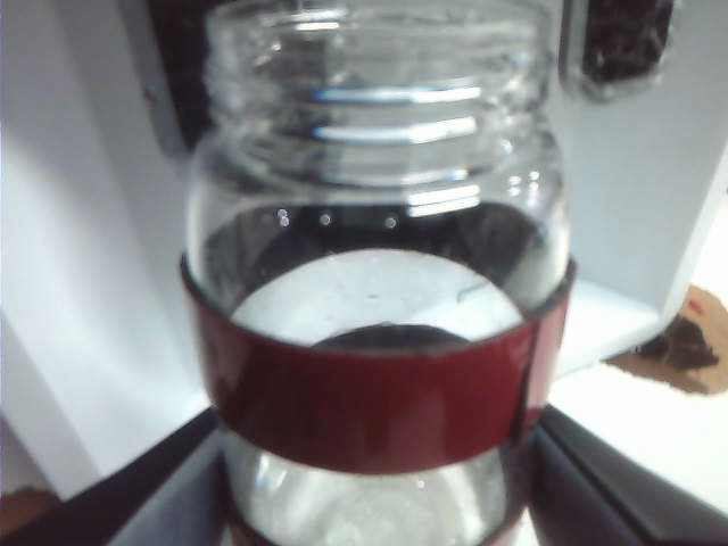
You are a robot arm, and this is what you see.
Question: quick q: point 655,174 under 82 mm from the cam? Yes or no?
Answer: no

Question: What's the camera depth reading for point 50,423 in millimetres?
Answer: 128

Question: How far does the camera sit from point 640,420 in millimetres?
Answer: 227

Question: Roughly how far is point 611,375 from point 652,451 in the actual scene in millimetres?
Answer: 39

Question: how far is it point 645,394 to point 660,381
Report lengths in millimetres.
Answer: 11

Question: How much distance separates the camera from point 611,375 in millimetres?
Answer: 245

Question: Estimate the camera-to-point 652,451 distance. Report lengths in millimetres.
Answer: 215

